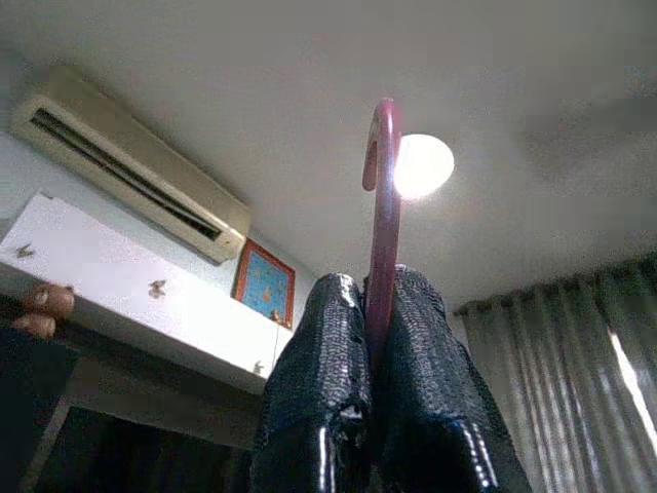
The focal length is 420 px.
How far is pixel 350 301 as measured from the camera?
2.89 inches

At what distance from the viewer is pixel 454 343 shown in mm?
69

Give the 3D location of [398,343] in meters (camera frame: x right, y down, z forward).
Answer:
(0.011, 0.017, 0.067)

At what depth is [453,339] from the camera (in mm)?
70

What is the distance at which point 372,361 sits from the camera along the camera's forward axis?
0.228ft

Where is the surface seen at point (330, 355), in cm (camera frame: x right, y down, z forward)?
(0.0, 1.7, 6.2)

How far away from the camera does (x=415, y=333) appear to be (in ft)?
0.221

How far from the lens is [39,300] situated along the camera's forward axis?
3.076ft

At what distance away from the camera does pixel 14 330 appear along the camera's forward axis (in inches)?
34.75

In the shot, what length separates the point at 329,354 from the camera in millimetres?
62

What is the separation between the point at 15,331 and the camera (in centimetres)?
88.3
